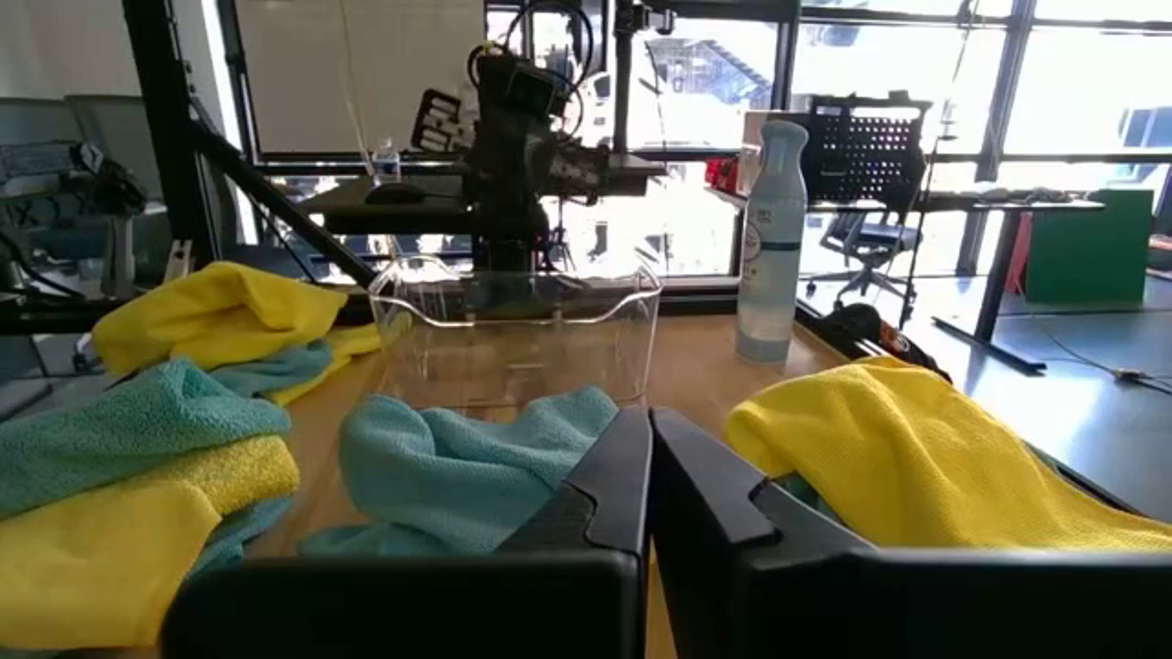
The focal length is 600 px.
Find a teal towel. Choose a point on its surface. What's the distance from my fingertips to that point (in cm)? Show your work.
Where the fingertips would meet: pixel (653, 432), depth ≈ 10.9 cm
Teal towel: pixel (75, 447), depth ≈ 31.6 cm
Ahead = object depth - fingertip depth = 31.6 - 10.9 = 20.7 cm
Right of the fingertips ≈ -29.0 cm
Down from the fingertips ≈ 4.4 cm
Distance = sqrt(ahead^2 + right^2 + down^2) = sqrt(20.7^2 + (-29.0)^2 + 4.4^2) = 35.9 cm
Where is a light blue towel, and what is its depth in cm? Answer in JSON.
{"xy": [290, 367], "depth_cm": 52.4}
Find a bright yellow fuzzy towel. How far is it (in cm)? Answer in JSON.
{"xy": [99, 550], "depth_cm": 28.3}
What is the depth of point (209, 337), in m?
0.52
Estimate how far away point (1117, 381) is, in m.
2.72
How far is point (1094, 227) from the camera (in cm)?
348.9
